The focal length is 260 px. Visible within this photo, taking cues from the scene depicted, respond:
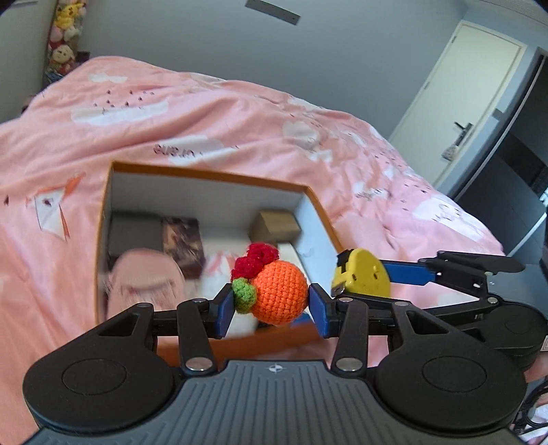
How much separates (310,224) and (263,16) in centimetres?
187.9

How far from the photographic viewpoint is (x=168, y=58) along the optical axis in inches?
58.11

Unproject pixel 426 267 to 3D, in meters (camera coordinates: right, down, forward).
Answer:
(0.123, 0.031, 0.179)

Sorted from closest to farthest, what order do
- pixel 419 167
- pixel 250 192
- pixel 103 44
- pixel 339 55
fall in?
pixel 250 192
pixel 103 44
pixel 339 55
pixel 419 167

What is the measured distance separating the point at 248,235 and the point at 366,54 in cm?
222.0

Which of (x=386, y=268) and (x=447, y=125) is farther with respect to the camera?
(x=447, y=125)

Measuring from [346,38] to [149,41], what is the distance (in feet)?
5.14

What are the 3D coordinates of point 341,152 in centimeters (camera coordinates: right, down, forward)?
(25.1, -28.9, 90.6)

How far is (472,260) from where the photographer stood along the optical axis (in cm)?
16.6

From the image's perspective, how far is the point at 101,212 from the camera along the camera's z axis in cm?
20.4

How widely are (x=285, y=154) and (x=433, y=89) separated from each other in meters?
2.42

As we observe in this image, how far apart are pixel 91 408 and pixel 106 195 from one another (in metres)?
0.25

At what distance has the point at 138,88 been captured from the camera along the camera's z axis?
0.60 meters

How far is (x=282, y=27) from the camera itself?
4.929ft

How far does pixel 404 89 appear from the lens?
206.4cm

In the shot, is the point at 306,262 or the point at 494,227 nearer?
the point at 306,262

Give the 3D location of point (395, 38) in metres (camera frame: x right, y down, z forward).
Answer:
(1.100, -1.737, 1.651)

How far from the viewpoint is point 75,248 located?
0.841 ft

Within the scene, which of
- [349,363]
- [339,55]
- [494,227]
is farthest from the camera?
[339,55]

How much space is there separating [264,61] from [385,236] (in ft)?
6.09

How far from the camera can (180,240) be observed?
1.101ft

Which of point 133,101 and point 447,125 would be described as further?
point 447,125

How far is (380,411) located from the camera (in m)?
0.04
